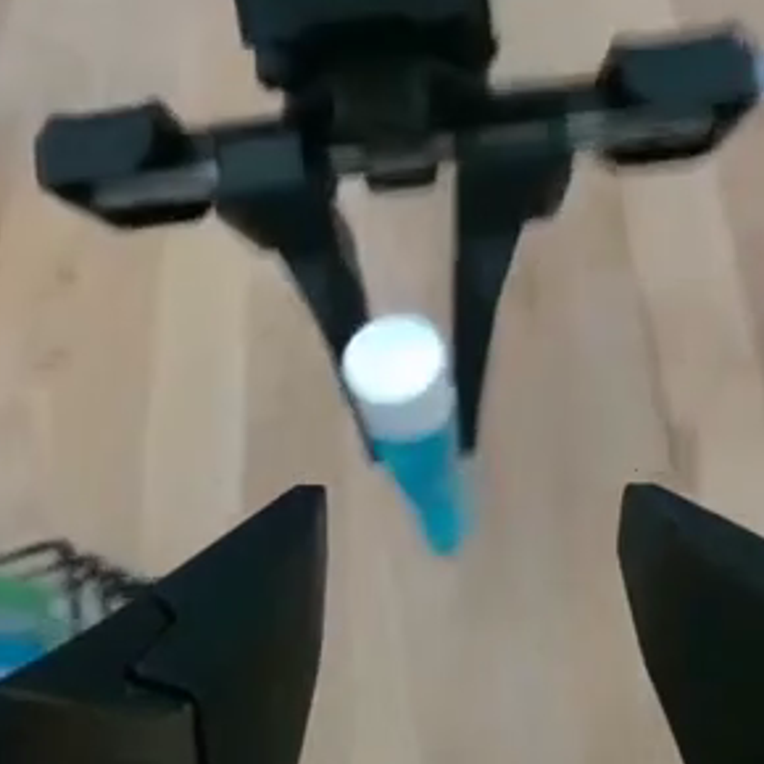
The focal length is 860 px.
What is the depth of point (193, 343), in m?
0.42
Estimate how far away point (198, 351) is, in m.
0.41
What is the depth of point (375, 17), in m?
0.17
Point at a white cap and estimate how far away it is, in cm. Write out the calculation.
Location: (399, 383)
Endpoints: (386, 316), (407, 438)
Apparent span = sqrt((407 - 386)^2 + (438 - 316)^2) = 124 px
Actual span ≈ 2.7 cm
Distance = focal length * actual span / apparent span = 860 * 2.7 / 124 = 18.7 cm
